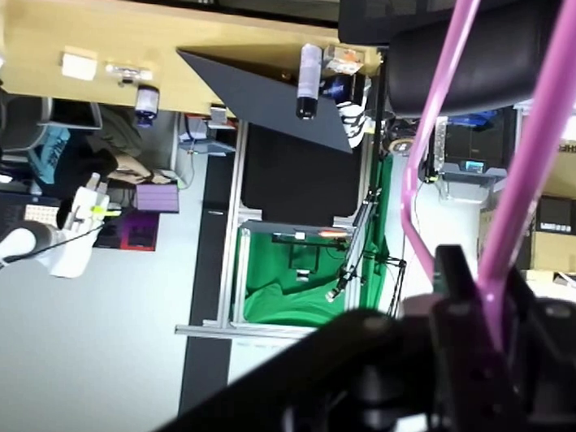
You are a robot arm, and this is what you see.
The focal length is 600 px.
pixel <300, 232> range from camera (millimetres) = 2930
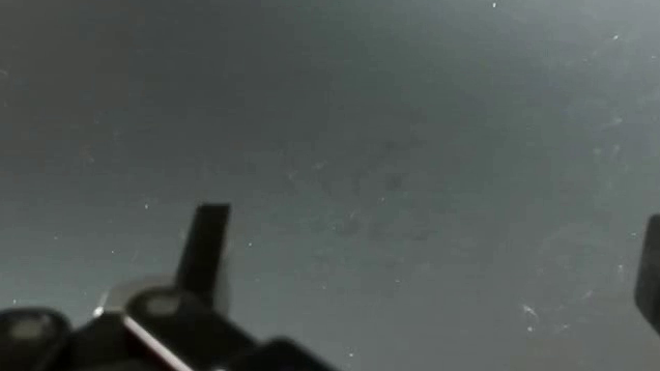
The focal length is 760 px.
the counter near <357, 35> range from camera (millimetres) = 559
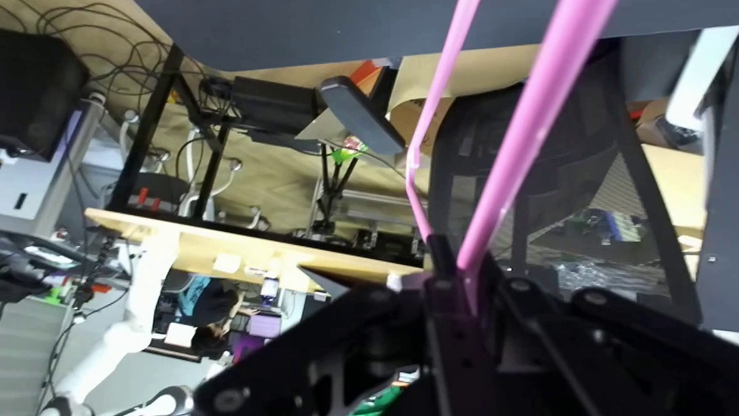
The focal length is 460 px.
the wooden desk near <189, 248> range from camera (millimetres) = 1743
